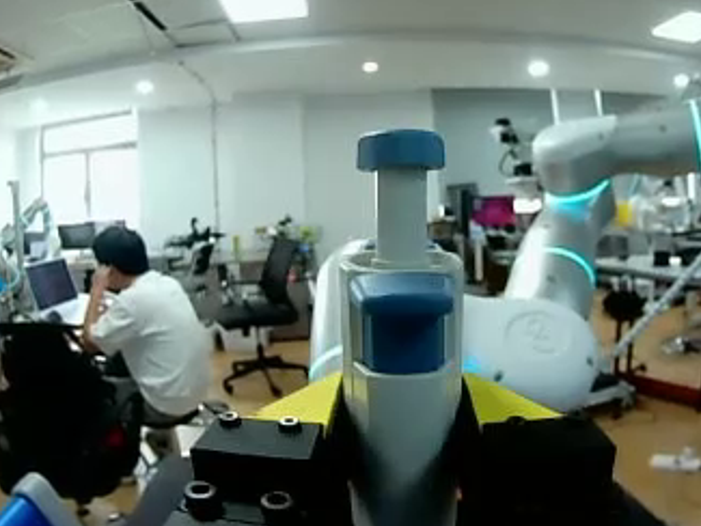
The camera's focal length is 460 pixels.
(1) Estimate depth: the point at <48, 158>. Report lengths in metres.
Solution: 5.128 metres, roughly.
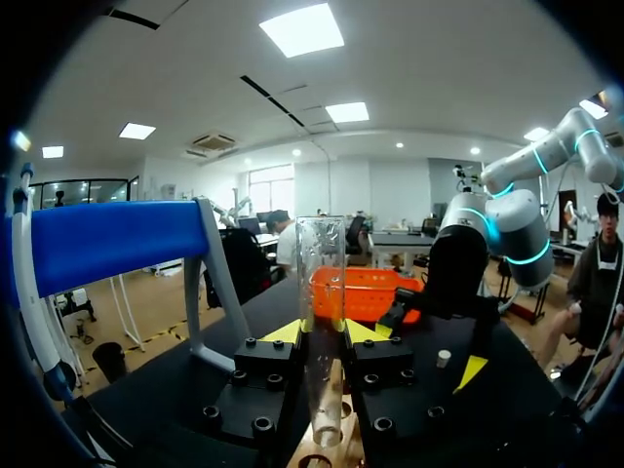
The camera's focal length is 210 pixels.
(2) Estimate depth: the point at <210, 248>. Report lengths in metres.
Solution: 0.229 metres, roughly.
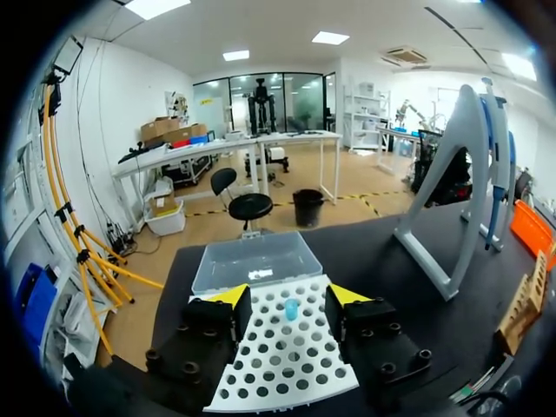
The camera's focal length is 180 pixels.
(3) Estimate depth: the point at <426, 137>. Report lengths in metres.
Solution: 1.001 metres, roughly.
